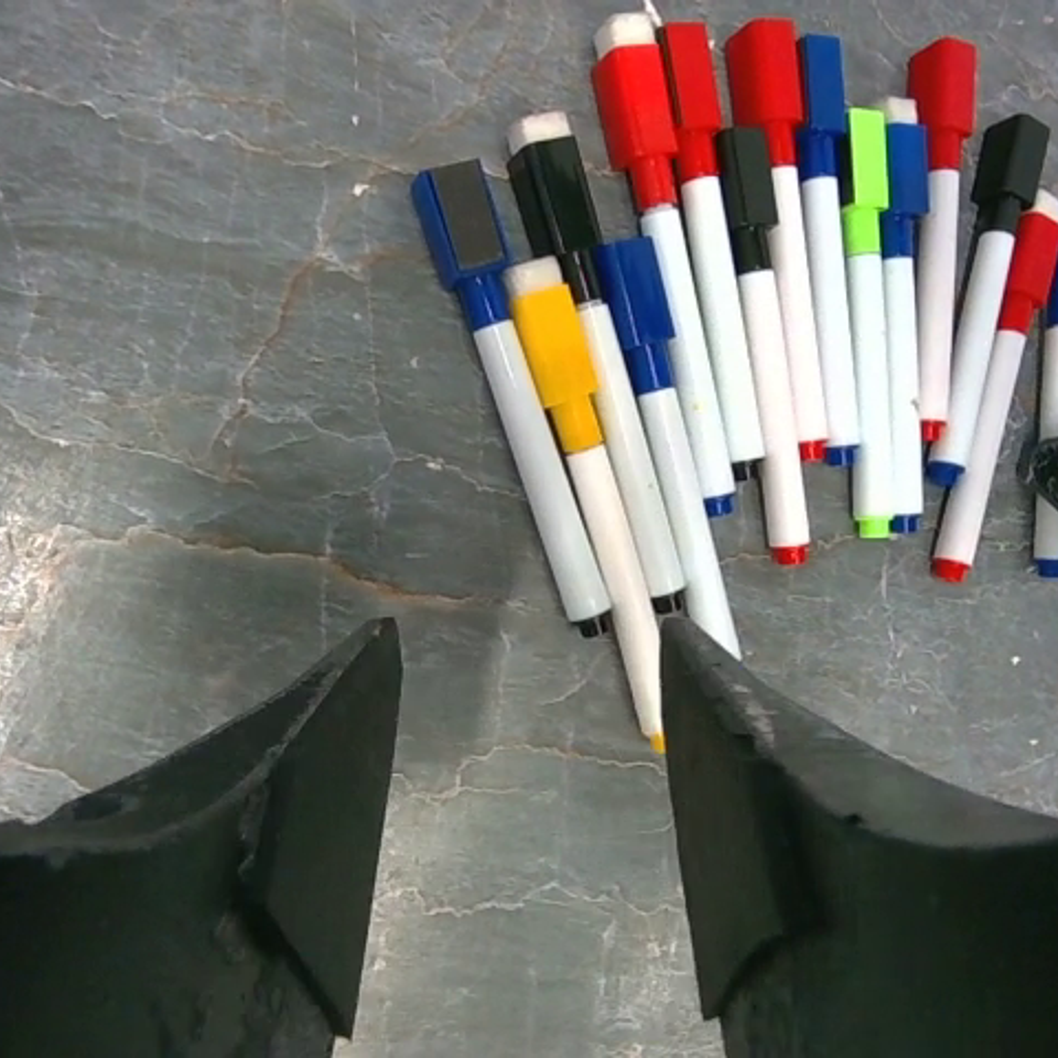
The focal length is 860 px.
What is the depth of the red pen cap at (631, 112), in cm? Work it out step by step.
Physical size: about 1.6 cm
Endpoints: (599, 118), (669, 105)
Apparent size = sqrt((669 - 599)^2 + (118 - 105)^2) = 71 px
Distance = focal length * physical size / apparent size = 860 * 1.6 / 71 = 19.4 cm
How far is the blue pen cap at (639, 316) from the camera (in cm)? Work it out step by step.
Physical size: about 3.3 cm
Endpoints: (621, 241), (658, 389)
Apparent size = sqrt((658 - 621)^2 + (389 - 241)^2) = 153 px
Distance = focal length * physical size / apparent size = 860 * 3.3 / 153 = 18.5 cm
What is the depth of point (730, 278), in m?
0.201
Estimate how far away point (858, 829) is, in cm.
6.3
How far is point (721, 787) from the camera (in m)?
0.097
